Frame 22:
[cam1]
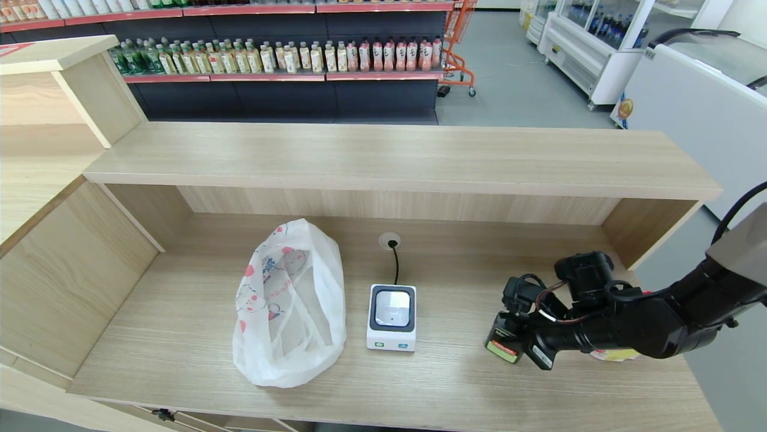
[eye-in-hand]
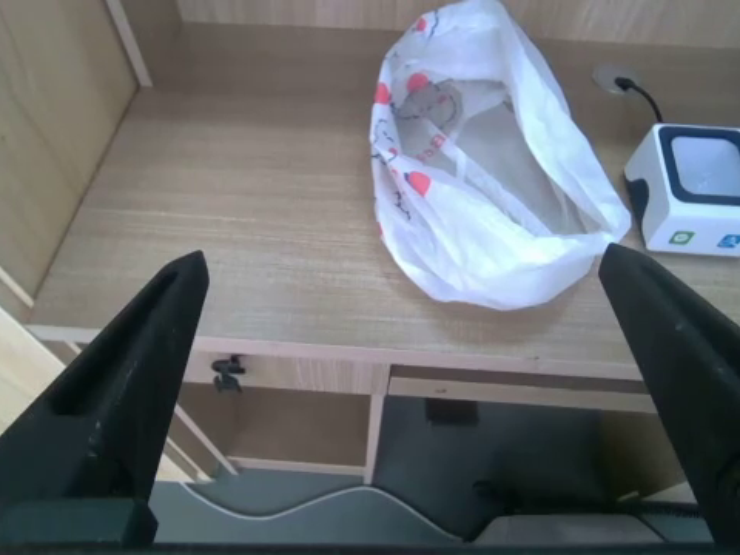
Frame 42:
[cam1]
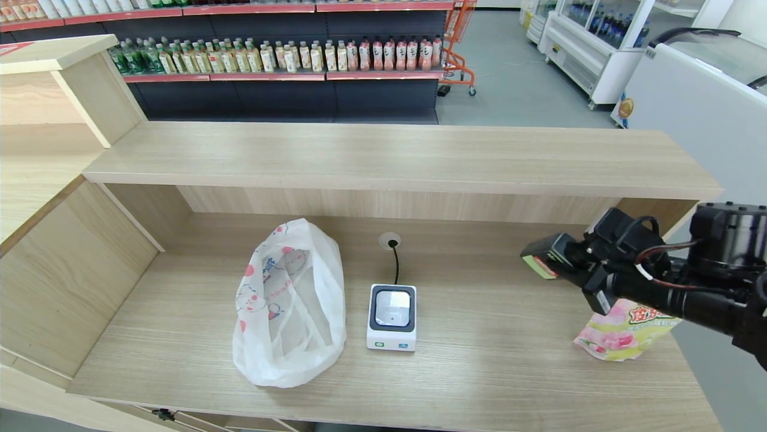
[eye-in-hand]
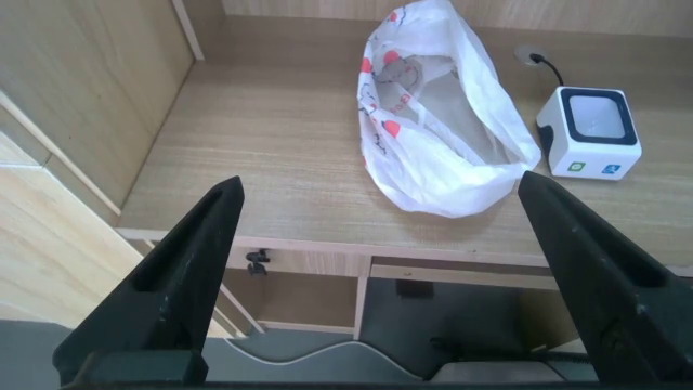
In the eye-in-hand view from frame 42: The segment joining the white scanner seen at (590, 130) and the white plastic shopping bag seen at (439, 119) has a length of 0.194 meters.
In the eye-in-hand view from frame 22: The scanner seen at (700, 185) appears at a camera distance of 0.468 meters.
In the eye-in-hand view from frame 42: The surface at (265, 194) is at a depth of 0.458 meters.
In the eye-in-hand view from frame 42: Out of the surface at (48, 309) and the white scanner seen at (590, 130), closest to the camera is the white scanner seen at (590, 130).
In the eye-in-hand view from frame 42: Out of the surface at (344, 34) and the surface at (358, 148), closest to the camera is the surface at (358, 148).
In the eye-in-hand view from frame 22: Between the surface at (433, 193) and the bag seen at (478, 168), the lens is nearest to the surface at (433, 193).
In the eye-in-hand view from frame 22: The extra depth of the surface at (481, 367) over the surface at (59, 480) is 0.369 meters.
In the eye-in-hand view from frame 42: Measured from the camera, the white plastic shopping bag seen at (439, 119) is 0.529 meters away.
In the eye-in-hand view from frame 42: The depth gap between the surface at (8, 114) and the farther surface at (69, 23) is 0.046 meters.
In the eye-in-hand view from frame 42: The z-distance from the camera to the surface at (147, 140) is 0.486 meters.
